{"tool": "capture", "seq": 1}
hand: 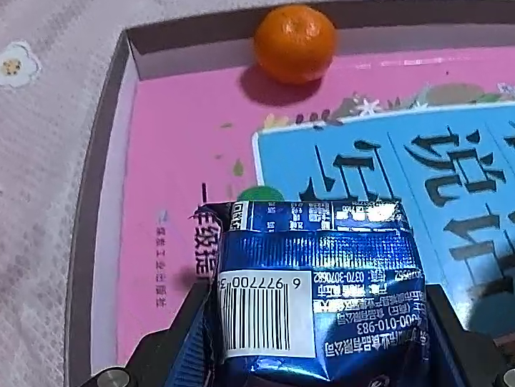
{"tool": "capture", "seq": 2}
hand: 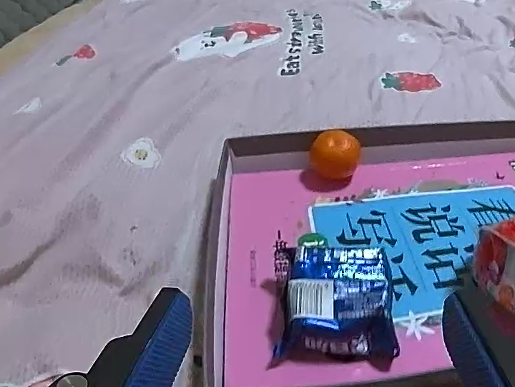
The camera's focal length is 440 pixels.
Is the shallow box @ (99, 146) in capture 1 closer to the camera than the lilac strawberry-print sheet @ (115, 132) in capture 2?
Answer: Yep.
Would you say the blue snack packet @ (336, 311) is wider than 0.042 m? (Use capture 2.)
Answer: Yep.
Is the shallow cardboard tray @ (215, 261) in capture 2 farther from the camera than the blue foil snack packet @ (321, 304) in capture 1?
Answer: Yep.
